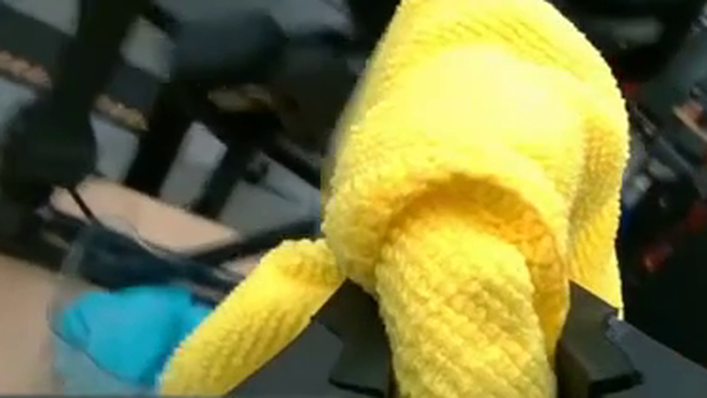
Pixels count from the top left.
### Let me know the depth of pixel (57, 165).
59.5cm

### In this photo, does pixel (159, 155) lie less than 40cm from the point the shot was taken from? Reply YES or NO.
NO

### I need to know which of pixel (451, 119) and pixel (57, 353) is farther from the camera.
pixel (57, 353)

### Taking depth into account, what's the distance between pixel (451, 119) and pixel (470, 23)?
2.1cm

### At what distance from the camera does pixel (302, 76) appear?
20.7cm

